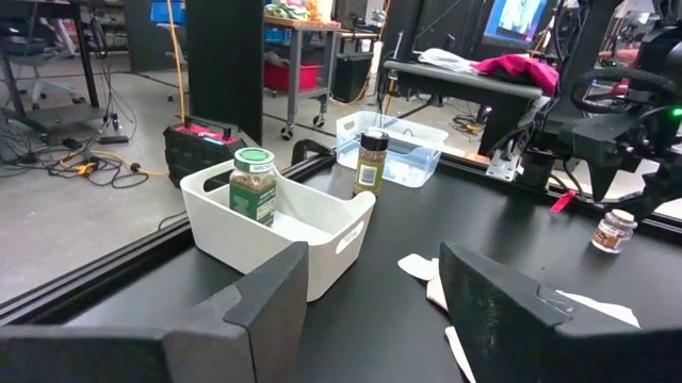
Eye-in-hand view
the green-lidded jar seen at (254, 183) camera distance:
0.39 meters
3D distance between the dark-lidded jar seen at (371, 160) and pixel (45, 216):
2.02 meters
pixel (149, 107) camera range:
3.49 meters
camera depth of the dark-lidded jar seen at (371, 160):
0.54 meters
